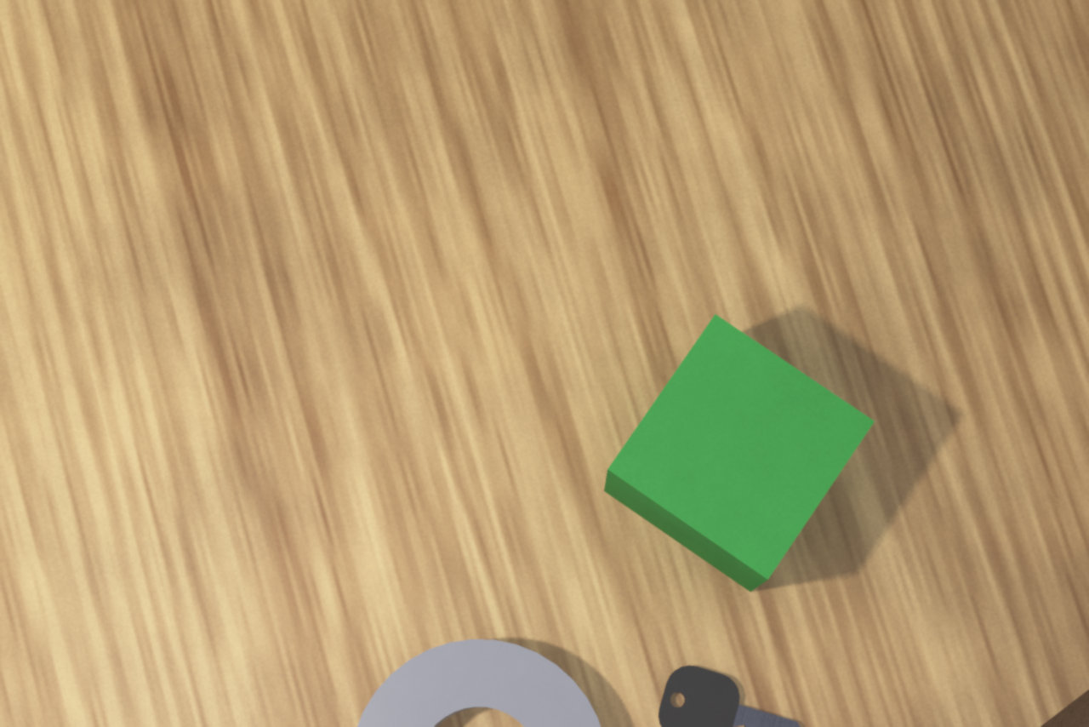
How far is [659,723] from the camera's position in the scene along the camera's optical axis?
536 millimetres

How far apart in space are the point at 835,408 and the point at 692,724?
9.6 centimetres

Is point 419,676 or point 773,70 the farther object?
point 773,70

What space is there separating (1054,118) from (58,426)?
290 millimetres

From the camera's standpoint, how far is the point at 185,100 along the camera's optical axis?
1.866 feet

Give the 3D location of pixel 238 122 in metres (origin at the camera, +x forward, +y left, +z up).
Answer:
(0.567, 0.086, 0.068)

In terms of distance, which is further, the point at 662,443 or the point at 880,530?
the point at 880,530

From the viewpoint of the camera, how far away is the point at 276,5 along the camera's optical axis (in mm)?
573

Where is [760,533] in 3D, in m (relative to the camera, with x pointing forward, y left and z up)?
(0.498, -0.053, -0.042)

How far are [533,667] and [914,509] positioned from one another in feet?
0.371

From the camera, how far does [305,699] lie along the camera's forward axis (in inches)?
21.22

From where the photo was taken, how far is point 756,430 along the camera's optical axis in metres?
0.502

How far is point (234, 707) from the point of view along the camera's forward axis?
1.768ft

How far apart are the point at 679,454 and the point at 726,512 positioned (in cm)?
1.9

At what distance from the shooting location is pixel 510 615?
1.779 ft

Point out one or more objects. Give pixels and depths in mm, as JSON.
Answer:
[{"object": "block", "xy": [736, 454], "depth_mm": 501}]

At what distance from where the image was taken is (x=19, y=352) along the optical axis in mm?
556
